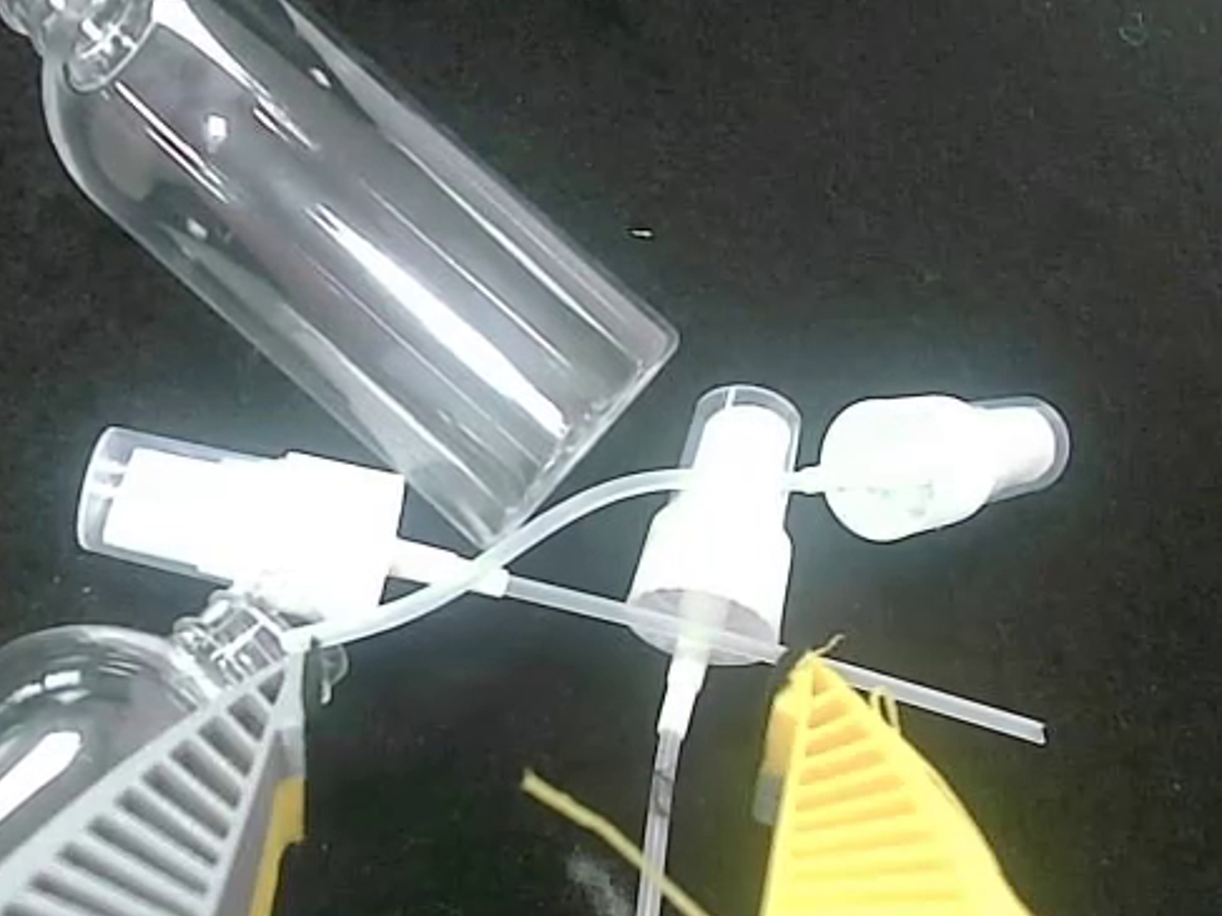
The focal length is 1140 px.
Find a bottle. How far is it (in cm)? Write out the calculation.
Pixel: (415, 294)
Endpoints: (199, 296), (385, 85)
Size in pixels = √((385 - 199)² + (296 - 85)²) = 281 px
Real size ≈ 4.3 cm
Depth = focal length · real size / size in pixels = 1140 · 4.3 / 281 = 17.4 cm
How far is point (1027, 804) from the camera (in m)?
0.192
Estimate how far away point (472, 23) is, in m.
0.229
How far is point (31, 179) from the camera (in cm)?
19.1
